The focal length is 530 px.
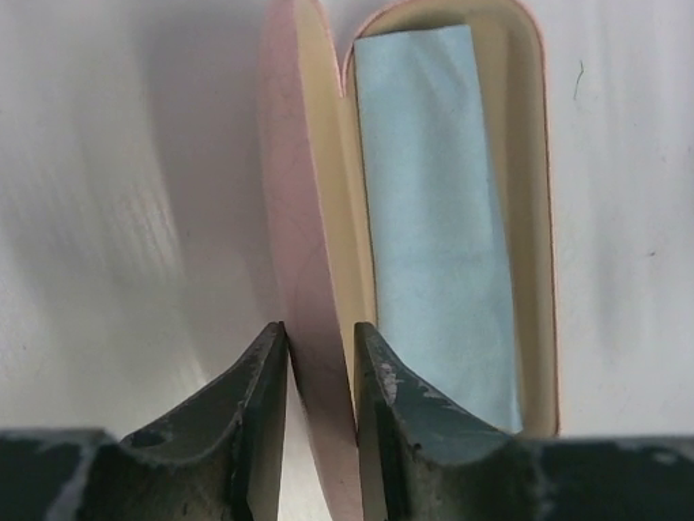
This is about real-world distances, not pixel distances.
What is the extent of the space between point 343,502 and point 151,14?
0.14 meters

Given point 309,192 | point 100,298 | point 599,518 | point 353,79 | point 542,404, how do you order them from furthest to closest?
point 542,404
point 353,79
point 100,298
point 309,192
point 599,518

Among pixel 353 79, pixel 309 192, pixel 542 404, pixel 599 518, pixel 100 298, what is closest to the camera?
pixel 599 518

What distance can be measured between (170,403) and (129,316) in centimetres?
3.0

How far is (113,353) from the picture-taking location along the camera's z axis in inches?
5.73

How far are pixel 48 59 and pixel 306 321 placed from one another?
0.09m

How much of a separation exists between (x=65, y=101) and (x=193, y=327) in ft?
0.23

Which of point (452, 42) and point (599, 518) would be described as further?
point (452, 42)

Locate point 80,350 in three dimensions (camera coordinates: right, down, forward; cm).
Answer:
(-7.2, 2.4, 14.1)

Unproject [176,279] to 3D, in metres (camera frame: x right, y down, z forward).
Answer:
(-0.050, 0.006, 0.152)

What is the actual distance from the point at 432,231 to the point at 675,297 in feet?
0.66

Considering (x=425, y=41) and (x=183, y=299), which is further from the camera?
(x=425, y=41)

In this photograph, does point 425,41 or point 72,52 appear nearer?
point 72,52

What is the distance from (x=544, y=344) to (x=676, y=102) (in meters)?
0.16

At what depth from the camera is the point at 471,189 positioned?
0.20 metres

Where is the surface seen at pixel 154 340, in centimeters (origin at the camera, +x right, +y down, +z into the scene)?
(-5.6, 2.3, 15.1)

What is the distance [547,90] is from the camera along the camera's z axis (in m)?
0.23

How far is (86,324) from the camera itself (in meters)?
0.14

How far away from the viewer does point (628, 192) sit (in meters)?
0.27

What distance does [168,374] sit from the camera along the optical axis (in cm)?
15.5

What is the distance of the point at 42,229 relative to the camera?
5.20 inches

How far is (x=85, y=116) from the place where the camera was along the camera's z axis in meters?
0.13

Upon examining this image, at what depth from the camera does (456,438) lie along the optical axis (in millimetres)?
71
